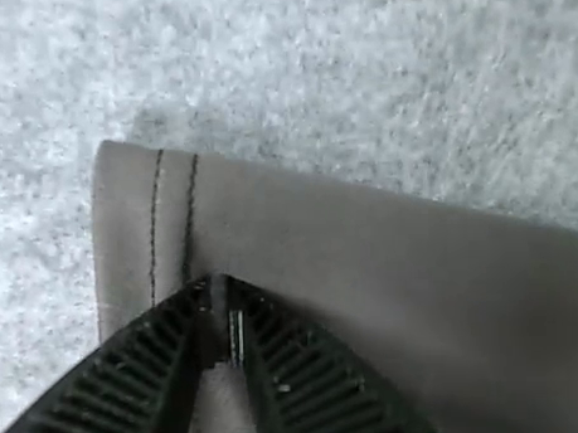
[request] Guess how far the shirt at (391, 282) is from the lens.
A. 119 mm B. 76 mm
[reply] A
[request] Guess how far the spot at pixel (107, 188) is from the lens.
A. 173 mm B. 113 mm
[reply] B
[request] Guess how far the spot at pixel (180, 256) is from the lens.
A. 455 mm B. 116 mm C. 230 mm D. 901 mm
[reply] B
